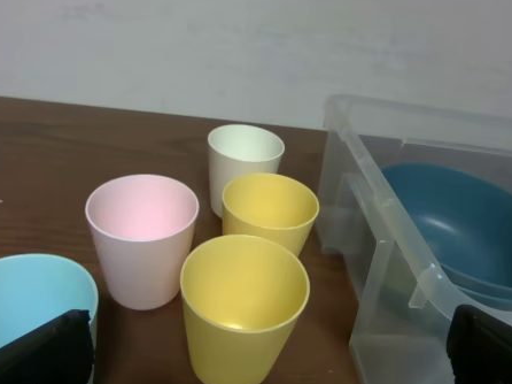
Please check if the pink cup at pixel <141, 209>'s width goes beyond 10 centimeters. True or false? false
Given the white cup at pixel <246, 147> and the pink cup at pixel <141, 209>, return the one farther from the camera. white cup
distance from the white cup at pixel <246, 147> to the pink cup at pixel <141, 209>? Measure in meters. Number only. 0.138
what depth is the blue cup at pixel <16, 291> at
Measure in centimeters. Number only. 20.8
